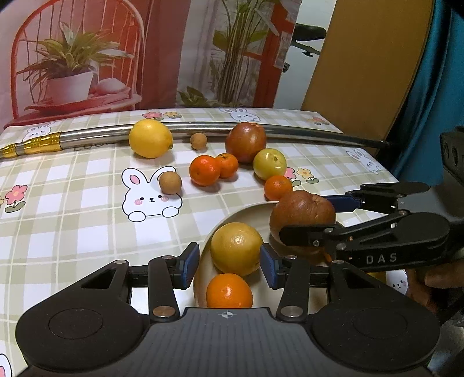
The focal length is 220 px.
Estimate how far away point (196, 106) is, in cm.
66.4
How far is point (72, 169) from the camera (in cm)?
24.4
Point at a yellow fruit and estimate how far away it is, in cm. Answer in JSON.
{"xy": [150, 139], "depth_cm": 26.4}
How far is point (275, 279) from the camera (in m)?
0.104
